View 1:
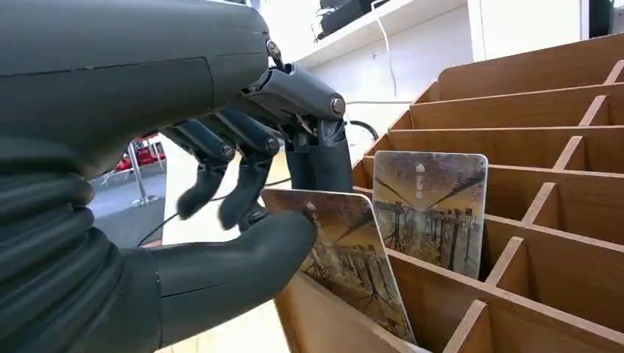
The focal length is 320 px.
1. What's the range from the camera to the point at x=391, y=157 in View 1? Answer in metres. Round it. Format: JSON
{"answer_m": 0.13}
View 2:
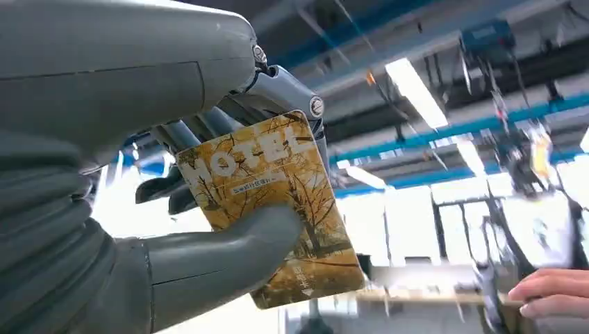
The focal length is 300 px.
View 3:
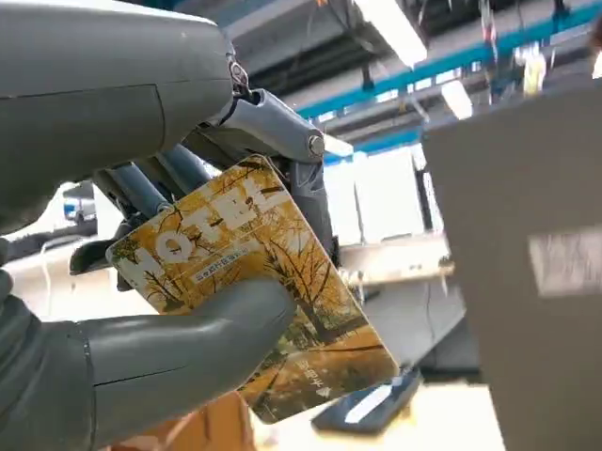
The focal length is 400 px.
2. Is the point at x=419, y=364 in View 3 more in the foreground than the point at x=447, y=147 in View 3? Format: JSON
{"answer": false}
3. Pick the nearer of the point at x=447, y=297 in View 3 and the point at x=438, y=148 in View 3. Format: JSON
{"answer": "point at x=438, y=148 in View 3"}
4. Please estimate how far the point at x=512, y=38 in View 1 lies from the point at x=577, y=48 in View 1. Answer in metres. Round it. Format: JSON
{"answer_m": 0.20}
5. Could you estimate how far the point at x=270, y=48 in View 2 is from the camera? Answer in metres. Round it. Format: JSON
{"answer_m": 2.68}
